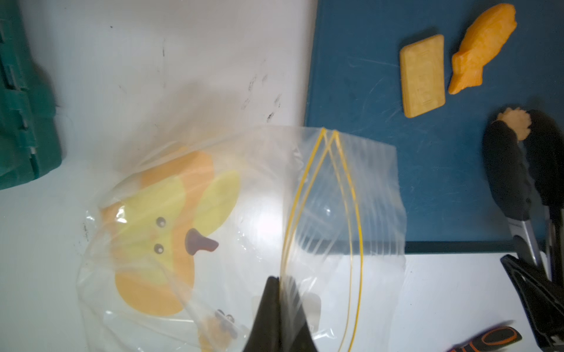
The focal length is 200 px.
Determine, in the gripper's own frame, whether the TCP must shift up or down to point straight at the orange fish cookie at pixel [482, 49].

Shift up.

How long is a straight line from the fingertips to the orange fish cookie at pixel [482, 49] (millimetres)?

That's about 234 millimetres.

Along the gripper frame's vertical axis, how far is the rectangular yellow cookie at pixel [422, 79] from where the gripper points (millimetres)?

The gripper should go 80 millimetres up.

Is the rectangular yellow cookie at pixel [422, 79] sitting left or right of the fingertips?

Should be right.

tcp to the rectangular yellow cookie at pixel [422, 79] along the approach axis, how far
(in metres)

0.125 metres.

